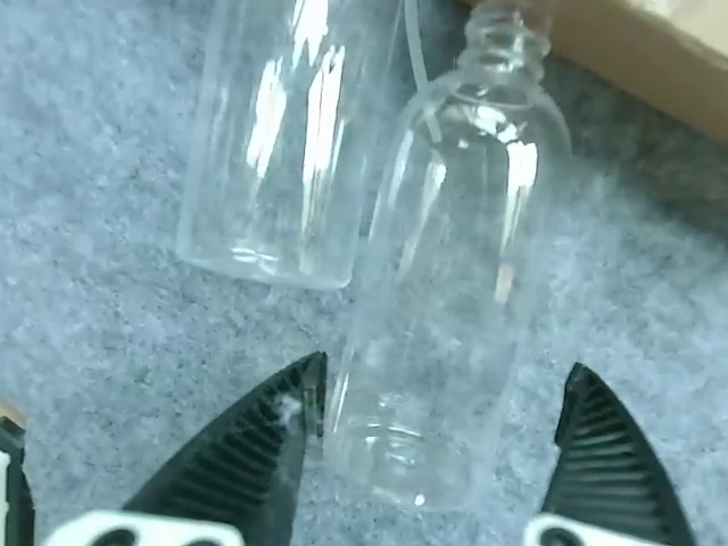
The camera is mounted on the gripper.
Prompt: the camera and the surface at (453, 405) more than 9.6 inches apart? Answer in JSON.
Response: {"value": false}

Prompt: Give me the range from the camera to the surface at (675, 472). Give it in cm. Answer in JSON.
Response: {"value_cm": 14.2}

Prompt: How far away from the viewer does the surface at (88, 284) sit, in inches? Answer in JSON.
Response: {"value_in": 6.0}

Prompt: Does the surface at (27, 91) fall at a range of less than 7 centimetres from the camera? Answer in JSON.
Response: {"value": false}

